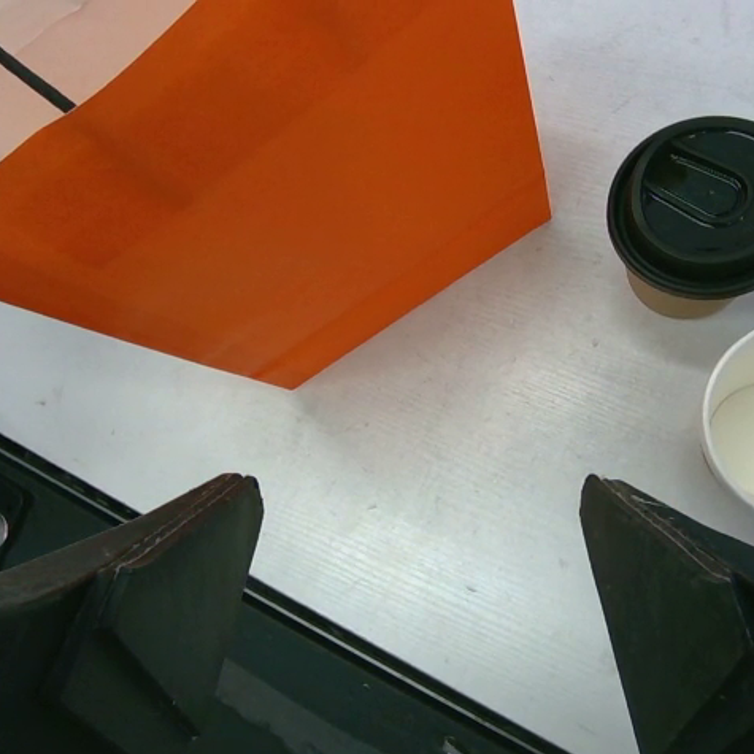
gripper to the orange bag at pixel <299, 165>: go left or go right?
The orange bag at pixel <299, 165>? left.

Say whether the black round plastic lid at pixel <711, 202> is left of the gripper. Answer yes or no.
No.

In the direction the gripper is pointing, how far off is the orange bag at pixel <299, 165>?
Around 12.7 centimeters forward.

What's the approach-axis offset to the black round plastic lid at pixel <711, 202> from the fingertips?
Around 15.5 centimeters to go.

